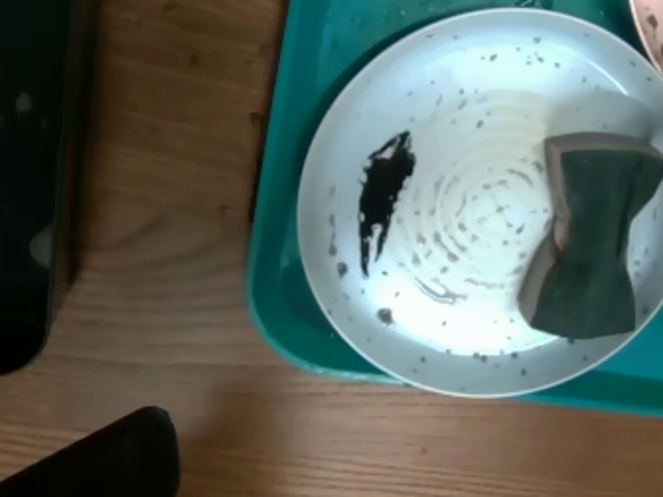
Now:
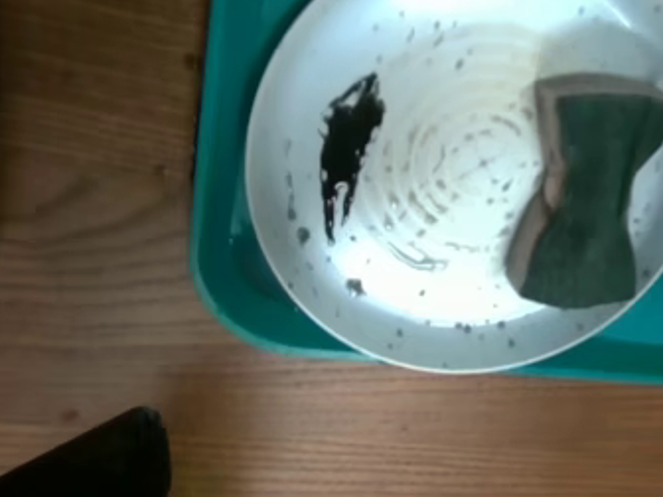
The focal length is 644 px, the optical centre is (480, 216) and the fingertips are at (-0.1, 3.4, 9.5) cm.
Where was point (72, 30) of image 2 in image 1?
[161, 93]
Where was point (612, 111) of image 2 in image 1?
[610, 164]
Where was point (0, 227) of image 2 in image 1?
[88, 257]
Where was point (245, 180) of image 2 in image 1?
[296, 220]
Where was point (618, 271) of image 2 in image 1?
[618, 305]
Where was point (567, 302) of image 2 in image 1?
[573, 333]
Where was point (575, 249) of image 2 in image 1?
[579, 285]
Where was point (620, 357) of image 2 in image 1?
[621, 389]
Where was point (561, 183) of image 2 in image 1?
[567, 227]
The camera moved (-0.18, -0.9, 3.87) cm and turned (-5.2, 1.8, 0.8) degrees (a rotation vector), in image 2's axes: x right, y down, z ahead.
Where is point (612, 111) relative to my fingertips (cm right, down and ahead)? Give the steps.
Same point in image 1: (610, 164)
Lens distortion: small
Without the rotation = (610, 164) rotated by (5.2, -1.8, -0.8) degrees = (589, 103)
Shift in x = 589 - 612 = -23 px
Pixels from centre = 589 - 480 = 109 px
Depth = (focal length × move right - pixels from centre × move ahead) / shift = (644 × (-0.18) - 109 × 3.87) / (-23) = (-115.92 - 421.83) / (-23) = -537.75 / (-23) = 23.4 cm
Right of the camera = (x - centre x) × depth / focal length = (612 - 480) × 23.4 / 644 = 4.8 cm
Down from the camera = (y - centre y) × depth / focal length = (111 - 216) × 23.4 / 644 = -3.8 cm
Offset = (right, down, depth) - fingertips = (4.8, -3.8, 23.4) - (-0.1, 3.4, 9.5) = (4.9, -7.2, 13.9) cm
Between the fingers? no
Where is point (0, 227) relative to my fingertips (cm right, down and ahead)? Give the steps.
Same point in image 1: (88, 257)
Lens distortion: small
Without the rotation = (88, 257) rotated by (5.2, -1.8, -0.8) degrees = (61, 204)
Shift in x = 61 - 0 = 61 px
Pixels from centre = 61 - 480 = -419 px
Depth = (focal length × move right - pixels from centre × move ahead) / shift = (644 × (-0.18) - (-419) × 3.87) / 61 = (-115.92 - (-1621.53)) / 61 = 1505.61 / 61 = 24.7 cm
Right of the camera ≈ -18.7 cm
Down from the camera ≈ 0.4 cm
Offset = (right, down, depth) - fingertips = (-18.7, 0.4, 24.7) - (-0.1, 3.4, 9.5) = (-18.6, -3.0, 15.2) cm
Between the fingers? no
